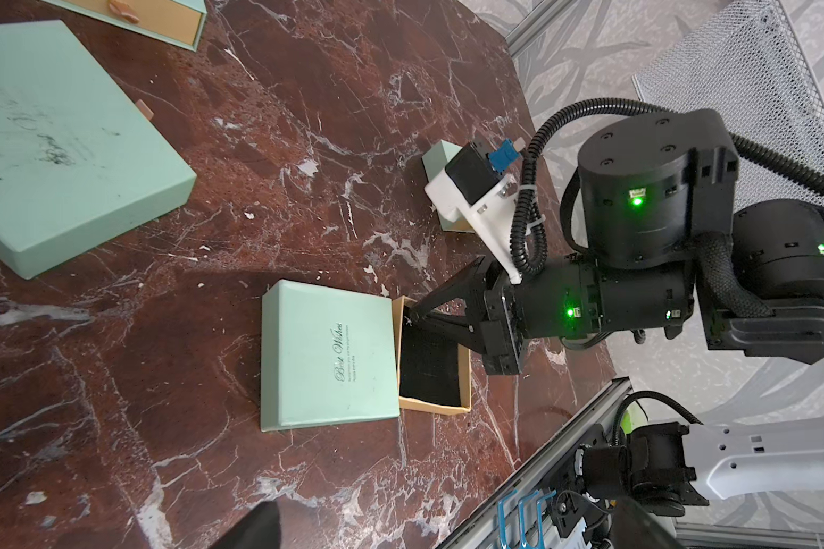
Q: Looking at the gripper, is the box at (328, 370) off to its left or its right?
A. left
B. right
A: A. left
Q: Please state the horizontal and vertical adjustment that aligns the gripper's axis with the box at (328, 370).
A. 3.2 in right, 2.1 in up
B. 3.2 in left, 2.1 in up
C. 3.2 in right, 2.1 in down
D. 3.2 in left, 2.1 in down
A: D. 3.2 in left, 2.1 in down
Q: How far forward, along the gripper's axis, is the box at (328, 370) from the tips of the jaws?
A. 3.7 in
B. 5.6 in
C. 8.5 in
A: B. 5.6 in
